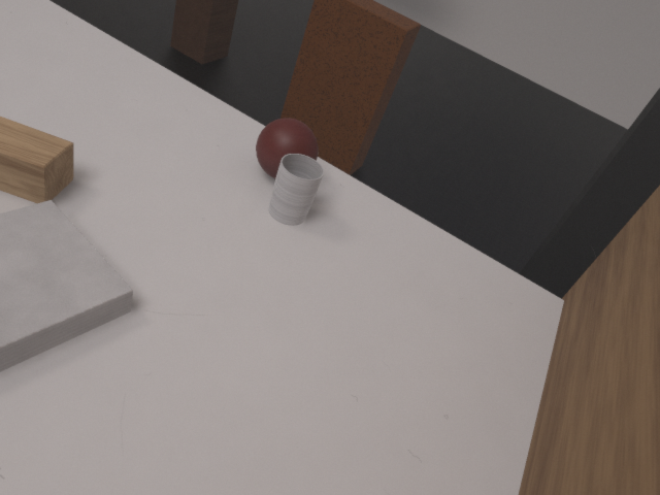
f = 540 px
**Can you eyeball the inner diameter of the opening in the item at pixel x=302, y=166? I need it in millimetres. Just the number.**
37

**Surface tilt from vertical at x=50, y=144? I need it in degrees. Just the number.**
90

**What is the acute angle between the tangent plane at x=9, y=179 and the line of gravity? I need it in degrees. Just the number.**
0

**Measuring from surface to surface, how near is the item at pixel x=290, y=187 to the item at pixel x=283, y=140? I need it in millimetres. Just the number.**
10

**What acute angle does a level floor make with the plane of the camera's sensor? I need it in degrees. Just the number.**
52

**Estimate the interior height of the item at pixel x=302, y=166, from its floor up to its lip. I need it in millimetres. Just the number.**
49

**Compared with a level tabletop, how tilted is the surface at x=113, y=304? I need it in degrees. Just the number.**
89

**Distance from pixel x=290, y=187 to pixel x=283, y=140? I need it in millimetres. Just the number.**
58

